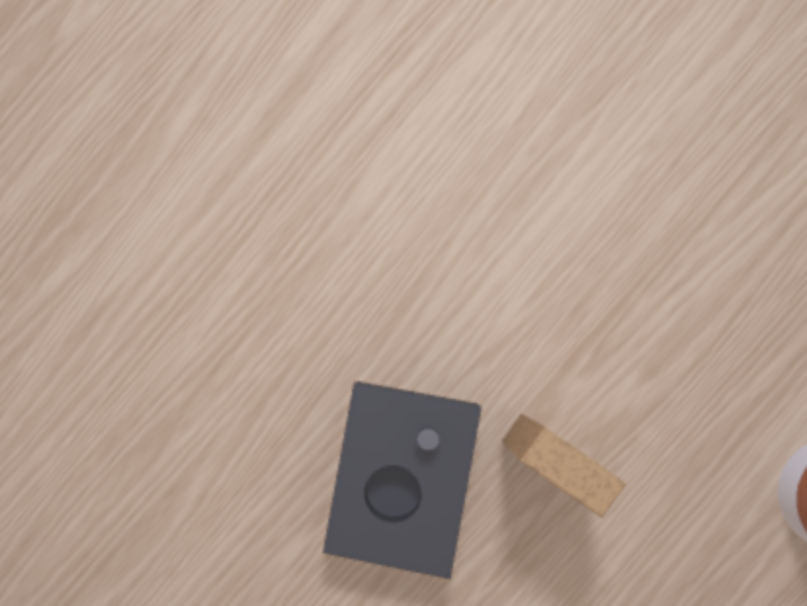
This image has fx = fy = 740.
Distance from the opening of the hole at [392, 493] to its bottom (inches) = 0.5
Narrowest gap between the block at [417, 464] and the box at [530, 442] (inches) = 0.5
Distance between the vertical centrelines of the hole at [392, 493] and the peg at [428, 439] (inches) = 1.1
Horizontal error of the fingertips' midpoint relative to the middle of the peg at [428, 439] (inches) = 0.8
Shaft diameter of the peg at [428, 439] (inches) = 0.3
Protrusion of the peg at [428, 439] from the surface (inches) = 0.3
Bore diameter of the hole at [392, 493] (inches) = 0.9
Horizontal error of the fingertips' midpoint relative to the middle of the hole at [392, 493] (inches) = 0.3
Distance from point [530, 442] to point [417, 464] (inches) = 2.1
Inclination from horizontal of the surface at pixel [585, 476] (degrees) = 0
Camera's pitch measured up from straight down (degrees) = 4
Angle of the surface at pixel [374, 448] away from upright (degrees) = 90
